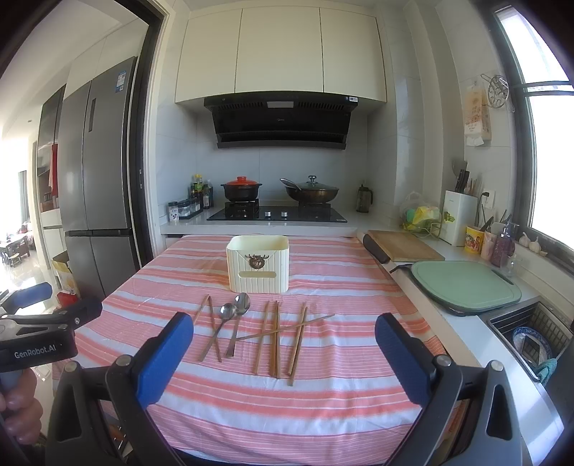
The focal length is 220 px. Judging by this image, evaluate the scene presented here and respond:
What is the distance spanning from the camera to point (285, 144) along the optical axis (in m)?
1.379

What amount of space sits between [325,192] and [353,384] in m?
1.043

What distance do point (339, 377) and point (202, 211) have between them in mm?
1310

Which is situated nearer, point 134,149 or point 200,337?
point 200,337

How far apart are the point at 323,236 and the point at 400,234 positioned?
0.370 m

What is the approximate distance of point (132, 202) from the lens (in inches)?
37.04

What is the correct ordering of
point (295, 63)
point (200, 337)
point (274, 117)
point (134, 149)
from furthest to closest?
1. point (274, 117)
2. point (295, 63)
3. point (134, 149)
4. point (200, 337)

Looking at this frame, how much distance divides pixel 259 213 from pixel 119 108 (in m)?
1.083

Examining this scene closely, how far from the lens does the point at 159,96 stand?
0.830m

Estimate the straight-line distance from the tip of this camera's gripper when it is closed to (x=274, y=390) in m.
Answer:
0.255

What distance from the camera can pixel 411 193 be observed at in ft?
3.358

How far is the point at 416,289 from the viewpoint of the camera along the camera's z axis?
18.98 inches

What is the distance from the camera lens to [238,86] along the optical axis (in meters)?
0.985

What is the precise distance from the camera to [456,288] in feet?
1.445

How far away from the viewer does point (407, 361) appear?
72 millimetres

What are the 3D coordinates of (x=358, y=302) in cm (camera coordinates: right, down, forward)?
(19.5, 14.3, 53.8)

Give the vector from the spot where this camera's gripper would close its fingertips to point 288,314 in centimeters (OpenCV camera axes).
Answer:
(1.1, 12.0, 37.1)

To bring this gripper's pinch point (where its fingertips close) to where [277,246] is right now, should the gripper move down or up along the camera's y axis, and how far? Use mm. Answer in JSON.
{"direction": "up", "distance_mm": 42}

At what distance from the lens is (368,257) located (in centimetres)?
83.2

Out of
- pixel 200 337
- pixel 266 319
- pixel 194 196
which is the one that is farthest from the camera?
pixel 194 196

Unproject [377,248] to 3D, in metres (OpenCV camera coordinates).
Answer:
(0.351, 0.004, 0.769)

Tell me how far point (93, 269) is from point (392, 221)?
77.34 inches

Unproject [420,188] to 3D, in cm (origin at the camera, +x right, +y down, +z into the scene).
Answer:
(77.1, -33.4, 103.1)

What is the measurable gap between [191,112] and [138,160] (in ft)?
2.112

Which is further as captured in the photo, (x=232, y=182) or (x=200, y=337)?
(x=232, y=182)

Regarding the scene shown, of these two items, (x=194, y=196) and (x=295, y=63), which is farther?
(x=194, y=196)

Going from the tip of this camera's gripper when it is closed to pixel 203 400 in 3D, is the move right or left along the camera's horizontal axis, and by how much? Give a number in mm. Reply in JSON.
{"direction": "left", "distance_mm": 125}
